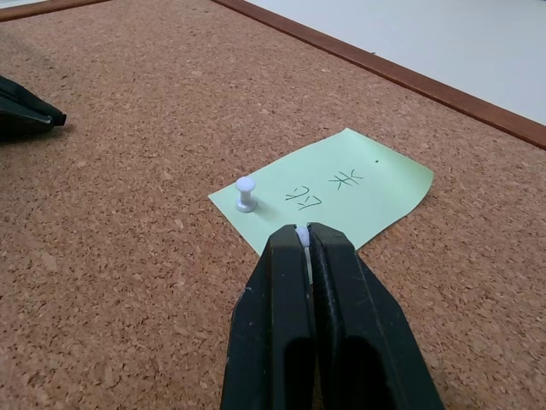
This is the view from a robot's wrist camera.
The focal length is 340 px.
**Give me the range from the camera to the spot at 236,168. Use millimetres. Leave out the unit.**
136

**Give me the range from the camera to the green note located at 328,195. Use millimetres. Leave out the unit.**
127

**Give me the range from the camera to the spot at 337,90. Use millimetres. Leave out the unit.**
182

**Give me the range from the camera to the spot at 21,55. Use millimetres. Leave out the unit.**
195

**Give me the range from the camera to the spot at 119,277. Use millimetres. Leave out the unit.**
101

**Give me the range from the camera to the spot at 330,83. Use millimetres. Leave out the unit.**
188

